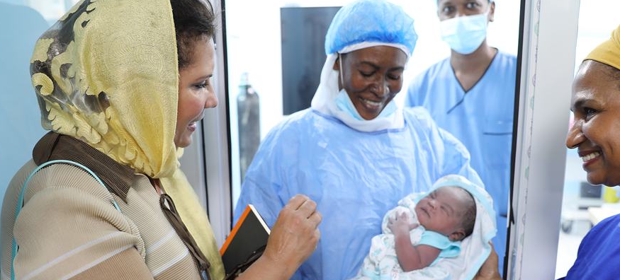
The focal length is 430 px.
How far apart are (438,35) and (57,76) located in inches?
53.7

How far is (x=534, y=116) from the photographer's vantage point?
4.35ft

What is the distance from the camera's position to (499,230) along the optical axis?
1.66 metres

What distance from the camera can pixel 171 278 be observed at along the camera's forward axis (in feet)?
3.08

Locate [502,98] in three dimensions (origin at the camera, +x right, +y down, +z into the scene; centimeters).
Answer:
(78, -17, 168)

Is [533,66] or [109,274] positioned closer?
[109,274]

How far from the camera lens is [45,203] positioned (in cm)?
78

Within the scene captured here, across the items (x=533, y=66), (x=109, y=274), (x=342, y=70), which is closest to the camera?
(x=109, y=274)

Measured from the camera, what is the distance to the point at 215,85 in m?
1.62

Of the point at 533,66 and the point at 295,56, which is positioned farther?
the point at 295,56

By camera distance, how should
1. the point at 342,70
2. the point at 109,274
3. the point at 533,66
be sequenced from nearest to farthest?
the point at 109,274 < the point at 533,66 < the point at 342,70

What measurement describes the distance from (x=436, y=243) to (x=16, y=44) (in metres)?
1.50

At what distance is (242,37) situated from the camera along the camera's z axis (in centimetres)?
174

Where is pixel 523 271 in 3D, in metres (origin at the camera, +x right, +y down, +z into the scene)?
(0.74, 0.45, 1.46)

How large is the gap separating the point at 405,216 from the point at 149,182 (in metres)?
0.80

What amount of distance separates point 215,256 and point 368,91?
0.73m

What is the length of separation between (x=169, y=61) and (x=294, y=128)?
70cm

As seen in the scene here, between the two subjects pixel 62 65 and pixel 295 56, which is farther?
pixel 295 56

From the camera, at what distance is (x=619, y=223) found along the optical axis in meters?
1.07

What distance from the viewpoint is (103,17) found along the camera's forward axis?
0.85 meters

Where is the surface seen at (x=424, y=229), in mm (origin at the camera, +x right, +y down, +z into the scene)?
(382, 297, 1416)

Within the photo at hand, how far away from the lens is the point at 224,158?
1714mm

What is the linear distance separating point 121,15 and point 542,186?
1.30 meters
